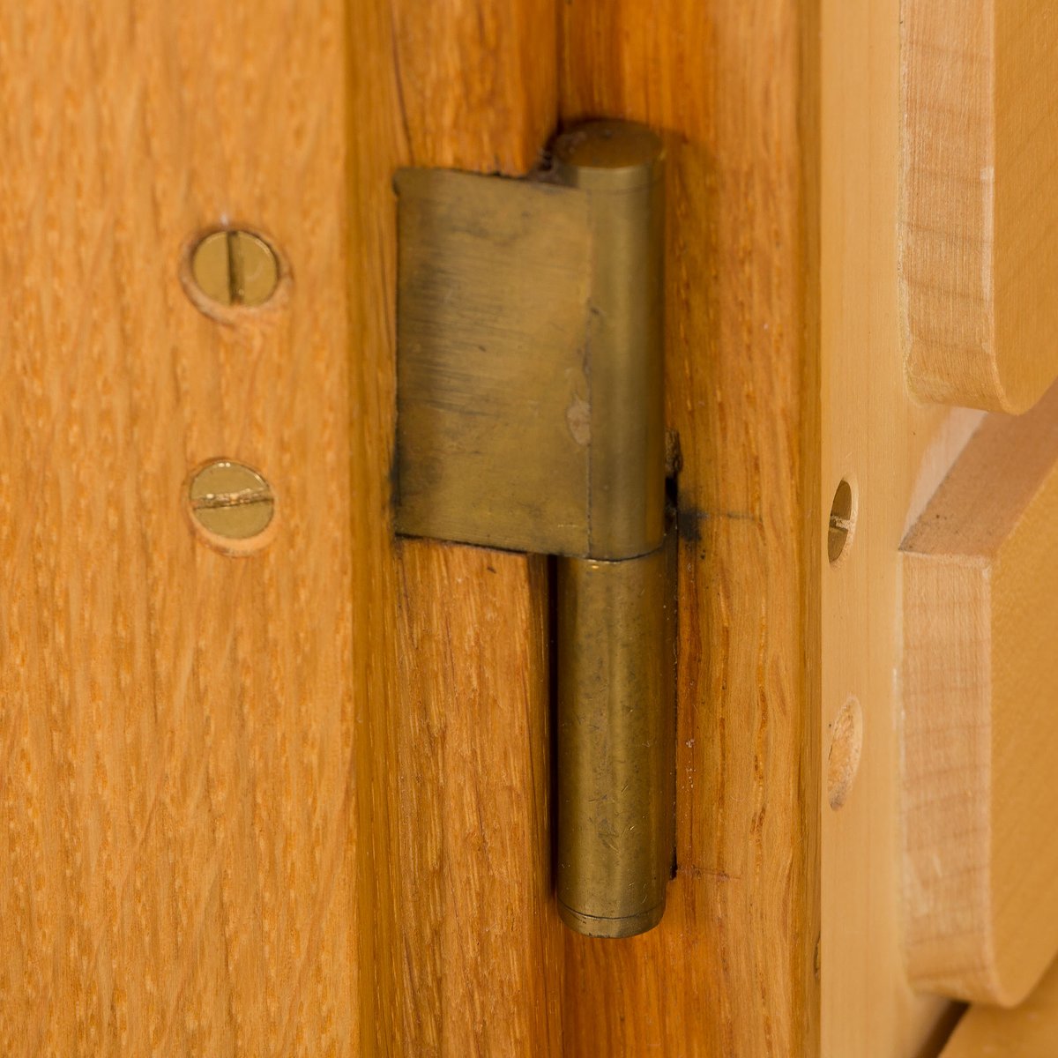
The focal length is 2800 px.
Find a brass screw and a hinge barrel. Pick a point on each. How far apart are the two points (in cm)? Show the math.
Brass screw: at (234, 268), depth ~ 21.6 cm
Hinge barrel: at (559, 465), depth ~ 21.9 cm
Gap across the image ~ 2.9 cm
Depth gap = 21.9 - 21.6 = 0.3 cm
Total distance = sqrt(gap across the image**2 + depth gap**2) = sqrt(2.9**2 + 0.3**2) = 2.9 cm
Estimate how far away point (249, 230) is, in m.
0.215
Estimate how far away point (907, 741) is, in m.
0.269
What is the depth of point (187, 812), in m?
0.228
